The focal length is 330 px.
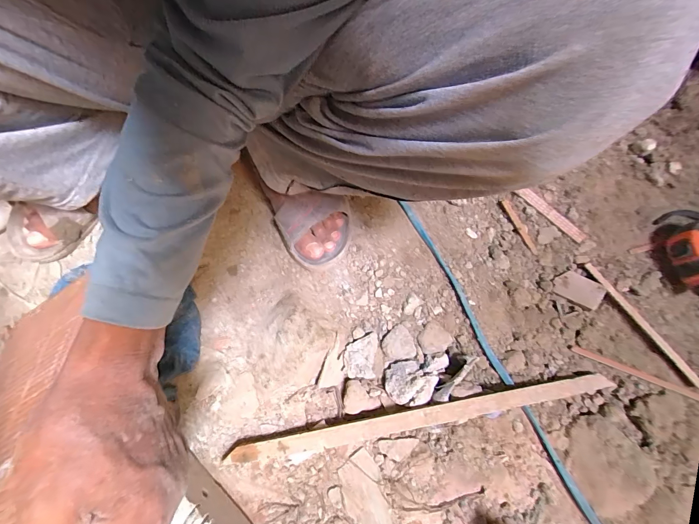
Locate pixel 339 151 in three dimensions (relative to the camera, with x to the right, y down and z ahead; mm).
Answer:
(-8, -91, 274)

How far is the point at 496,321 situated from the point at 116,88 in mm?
506

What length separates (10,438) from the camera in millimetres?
278

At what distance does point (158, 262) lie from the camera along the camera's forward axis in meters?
0.21

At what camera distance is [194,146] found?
222mm

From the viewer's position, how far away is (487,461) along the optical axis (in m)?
0.40

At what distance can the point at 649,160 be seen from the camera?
1.737ft

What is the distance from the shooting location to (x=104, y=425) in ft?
0.56

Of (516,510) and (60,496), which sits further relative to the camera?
(516,510)

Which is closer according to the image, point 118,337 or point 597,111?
point 597,111

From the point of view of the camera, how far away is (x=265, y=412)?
1.297 ft

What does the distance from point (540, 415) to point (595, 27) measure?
1.402 feet

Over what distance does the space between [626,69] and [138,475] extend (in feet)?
0.93

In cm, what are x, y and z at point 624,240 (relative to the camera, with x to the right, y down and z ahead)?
(36.6, -2.9, 44.6)

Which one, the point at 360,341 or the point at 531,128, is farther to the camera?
the point at 360,341

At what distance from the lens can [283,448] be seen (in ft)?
1.22

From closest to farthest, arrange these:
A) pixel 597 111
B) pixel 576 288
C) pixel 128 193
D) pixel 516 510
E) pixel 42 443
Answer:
pixel 597 111 → pixel 42 443 → pixel 128 193 → pixel 516 510 → pixel 576 288

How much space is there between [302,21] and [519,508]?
1.674 feet

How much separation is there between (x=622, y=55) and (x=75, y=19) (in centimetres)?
35.8

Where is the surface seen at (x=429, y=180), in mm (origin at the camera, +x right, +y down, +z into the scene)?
(57, -59, 240)

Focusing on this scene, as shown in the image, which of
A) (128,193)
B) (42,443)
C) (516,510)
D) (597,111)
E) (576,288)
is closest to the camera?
(597,111)

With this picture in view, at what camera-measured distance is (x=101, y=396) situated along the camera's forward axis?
178 mm

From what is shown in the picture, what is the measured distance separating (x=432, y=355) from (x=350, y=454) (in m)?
0.15
